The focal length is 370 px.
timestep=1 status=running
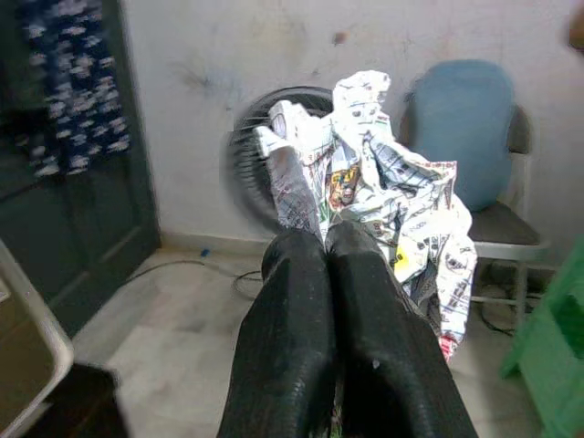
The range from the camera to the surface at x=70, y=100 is 932 mm.
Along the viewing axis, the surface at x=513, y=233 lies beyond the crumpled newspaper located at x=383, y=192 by 865 mm.
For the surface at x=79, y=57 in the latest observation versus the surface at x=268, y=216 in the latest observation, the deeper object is the surface at x=79, y=57 in the latest observation.
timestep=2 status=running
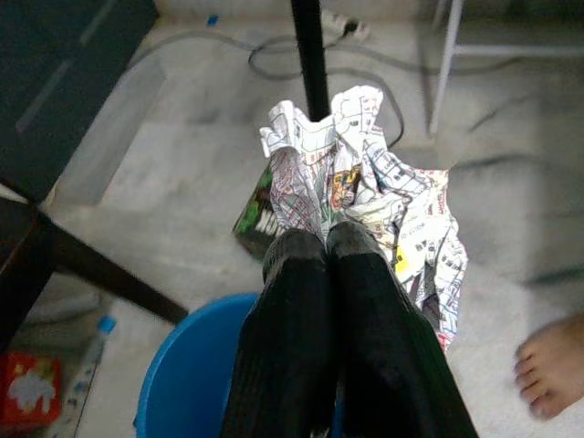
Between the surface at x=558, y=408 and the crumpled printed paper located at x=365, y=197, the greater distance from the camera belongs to the surface at x=558, y=408.
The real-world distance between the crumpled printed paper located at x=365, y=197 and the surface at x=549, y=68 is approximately 1073 mm.
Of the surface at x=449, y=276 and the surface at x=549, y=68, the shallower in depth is the surface at x=449, y=276.
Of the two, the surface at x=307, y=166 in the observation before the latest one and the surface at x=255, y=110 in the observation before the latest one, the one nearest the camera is the surface at x=307, y=166 in the observation before the latest one.
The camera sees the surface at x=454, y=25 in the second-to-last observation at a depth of 1108 mm.
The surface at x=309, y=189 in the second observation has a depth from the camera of 107 mm.
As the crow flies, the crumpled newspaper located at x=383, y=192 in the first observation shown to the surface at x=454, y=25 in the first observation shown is 1228 mm.
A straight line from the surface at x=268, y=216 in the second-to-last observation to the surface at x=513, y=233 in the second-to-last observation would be 726 mm long.
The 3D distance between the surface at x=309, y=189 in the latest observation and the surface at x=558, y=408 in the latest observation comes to 711 mm.
